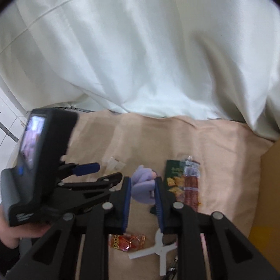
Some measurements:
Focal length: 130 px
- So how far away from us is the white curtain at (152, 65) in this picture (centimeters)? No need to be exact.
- 22 centimeters, roughly.
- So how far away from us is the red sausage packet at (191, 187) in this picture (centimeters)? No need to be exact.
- 17 centimeters, roughly.
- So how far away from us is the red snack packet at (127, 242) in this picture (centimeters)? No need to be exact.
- 15 centimeters, roughly.
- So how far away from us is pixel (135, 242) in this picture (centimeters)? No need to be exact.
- 15 centimeters, roughly.
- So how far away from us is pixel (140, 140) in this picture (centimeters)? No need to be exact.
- 25 centimeters, roughly.
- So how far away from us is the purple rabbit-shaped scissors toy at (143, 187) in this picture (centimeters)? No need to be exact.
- 12 centimeters, roughly.
